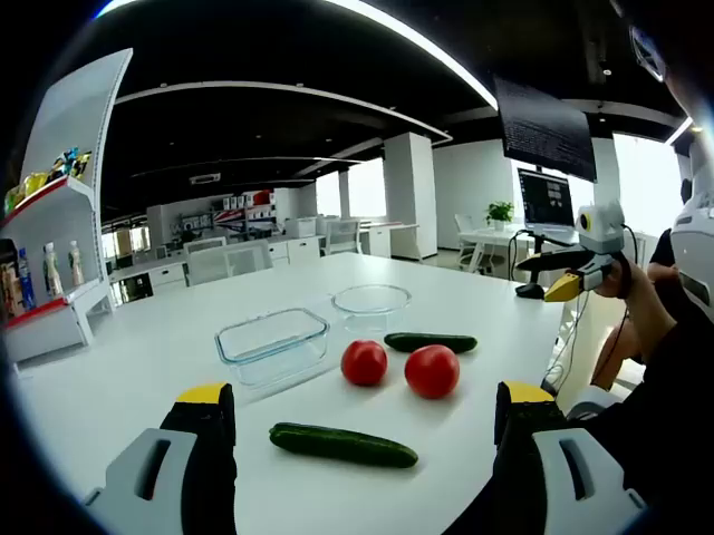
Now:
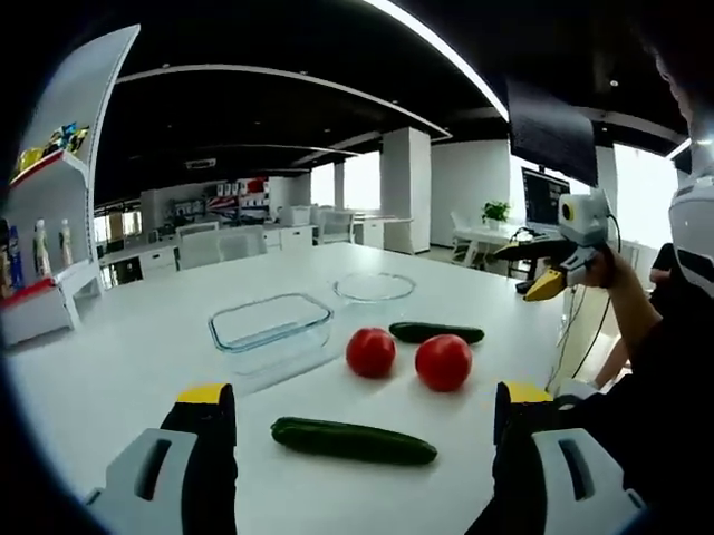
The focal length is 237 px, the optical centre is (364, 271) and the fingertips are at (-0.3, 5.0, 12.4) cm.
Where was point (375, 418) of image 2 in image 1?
[366, 424]
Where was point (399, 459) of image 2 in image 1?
[384, 462]
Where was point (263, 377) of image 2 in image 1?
[265, 387]
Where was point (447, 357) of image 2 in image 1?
[434, 367]
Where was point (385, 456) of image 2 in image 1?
[371, 459]
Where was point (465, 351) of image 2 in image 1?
[452, 361]
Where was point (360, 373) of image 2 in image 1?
[355, 383]
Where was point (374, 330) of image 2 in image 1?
[367, 342]
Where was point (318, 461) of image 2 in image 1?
[313, 464]
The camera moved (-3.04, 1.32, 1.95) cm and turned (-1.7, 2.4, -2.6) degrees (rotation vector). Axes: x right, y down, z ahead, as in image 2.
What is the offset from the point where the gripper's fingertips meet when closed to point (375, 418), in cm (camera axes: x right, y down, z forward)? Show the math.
Same point in image 1: (366, 424)
Lens distortion: too large to triangulate
Estimated depth ≈ 23.6 cm
Right of the camera ≈ 1.2 cm
Down from the camera ≈ 17.1 cm
From the fingertips = (right, down, depth) - fingertips = (1.2, 17.1, 23.6) - (-0.3, 5.0, 12.4) = (1.5, 12.1, 11.2) cm
Would closing now pinch that exact spot? no
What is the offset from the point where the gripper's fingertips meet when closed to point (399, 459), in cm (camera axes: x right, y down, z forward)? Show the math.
Same point in image 1: (384, 462)
Lens distortion: too large to triangulate
Estimated depth ≈ 16.7 cm
Right of the camera ≈ 3.3 cm
Down from the camera ≈ 17.7 cm
From the fingertips = (right, down, depth) - fingertips = (3.3, 17.7, 16.7) - (-0.3, 5.0, 12.4) = (3.6, 12.7, 4.3) cm
Would closing now pinch that exact spot? no
